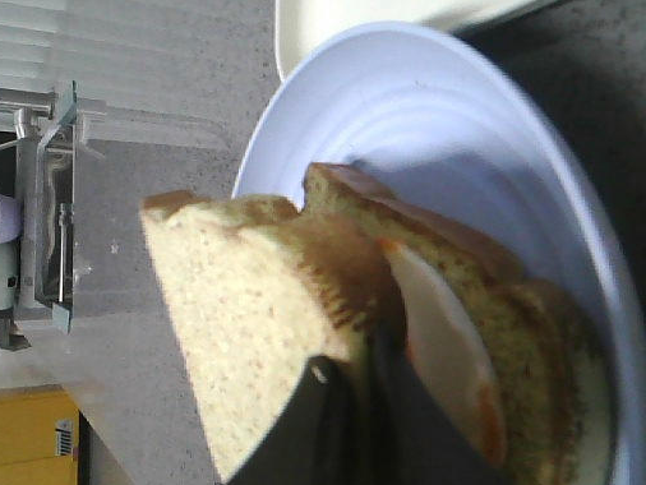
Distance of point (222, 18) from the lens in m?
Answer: 0.39 m
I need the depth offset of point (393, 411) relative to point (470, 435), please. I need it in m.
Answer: -0.05 m
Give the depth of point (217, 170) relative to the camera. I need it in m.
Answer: 0.39 m
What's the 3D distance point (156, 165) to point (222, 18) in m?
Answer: 0.16 m
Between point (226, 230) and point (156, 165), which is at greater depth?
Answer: Point (156, 165)
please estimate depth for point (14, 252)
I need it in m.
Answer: 1.64 m
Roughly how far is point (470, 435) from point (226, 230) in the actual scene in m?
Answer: 0.07 m
